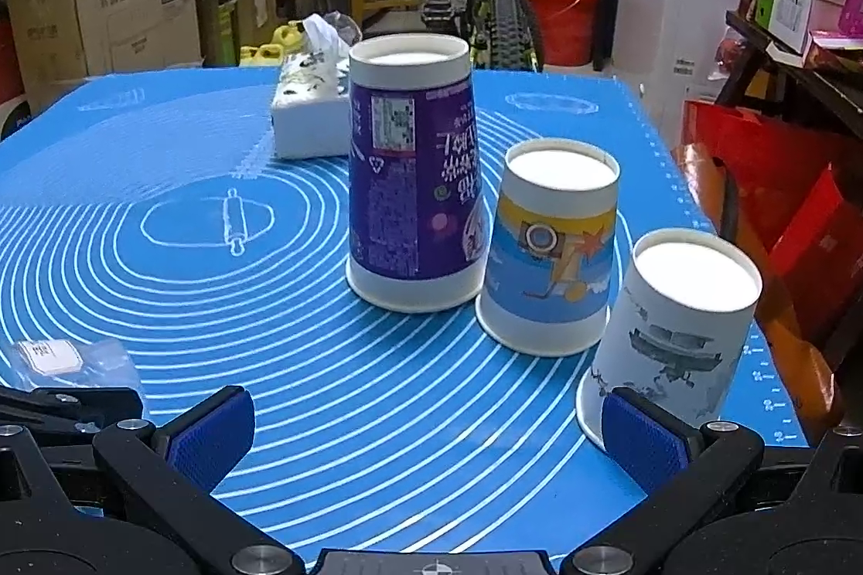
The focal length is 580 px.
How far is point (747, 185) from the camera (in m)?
0.955
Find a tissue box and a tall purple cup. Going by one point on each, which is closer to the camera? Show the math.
Tissue box: pixel (312, 106), depth ~ 41.0 cm
Tall purple cup: pixel (419, 231), depth ~ 27.1 cm
Depths: 27.1 < 41.0
Closer to the camera: tall purple cup
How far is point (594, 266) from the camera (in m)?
0.249
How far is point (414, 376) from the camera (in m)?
0.259
